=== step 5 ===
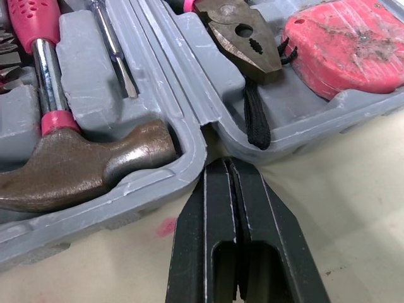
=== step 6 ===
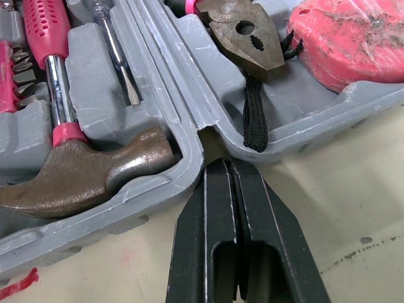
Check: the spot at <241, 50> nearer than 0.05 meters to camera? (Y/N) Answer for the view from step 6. N
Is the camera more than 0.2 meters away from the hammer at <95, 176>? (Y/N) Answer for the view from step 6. N
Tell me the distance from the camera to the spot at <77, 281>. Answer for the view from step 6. approximately 0.088 meters
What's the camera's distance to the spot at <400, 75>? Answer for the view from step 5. approximately 0.101 meters
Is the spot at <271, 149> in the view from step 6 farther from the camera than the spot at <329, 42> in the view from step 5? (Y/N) N
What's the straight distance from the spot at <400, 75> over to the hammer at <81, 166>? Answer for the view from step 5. approximately 0.129 meters
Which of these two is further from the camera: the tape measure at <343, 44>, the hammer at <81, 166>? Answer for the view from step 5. the tape measure
